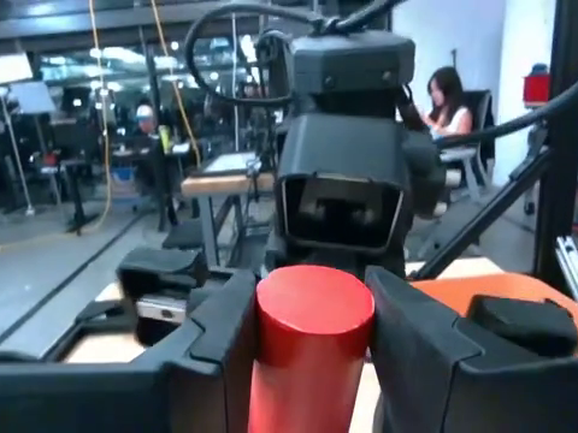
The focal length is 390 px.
Query: Where along the depth axis is the point at x=323, y=28, counting from the camera?
Result: The point at x=323, y=28 has a depth from the camera of 0.21 m.
Query: Where along the depth axis is the long red brick near x=313, y=306, counting from the camera?
Result: The long red brick near x=313, y=306 has a depth from the camera of 0.09 m.
Query: Where along the depth axis is the point at x=316, y=239, counting from the camera?
Result: The point at x=316, y=239 has a depth from the camera of 0.17 m.
Query: Where along the depth axis is the point at x=69, y=59, counting from the camera?
Result: The point at x=69, y=59 has a depth from the camera of 4.50 m.
Query: Where along the depth axis is the point at x=1, y=57, counting from the camera?
Result: The point at x=1, y=57 has a depth from the camera of 4.37 m.
Query: Where along the depth axis is the point at x=19, y=227, counting from the camera?
Result: The point at x=19, y=227 has a depth from the camera of 4.72 m.
Query: Is the gap between the camera and the point at x=104, y=82 smaller than 3.2 m?
Result: Nope
Query: In this picture, how far from the camera is the point at x=142, y=295?
Result: The range from the camera to the point at x=142, y=295 is 0.18 m.
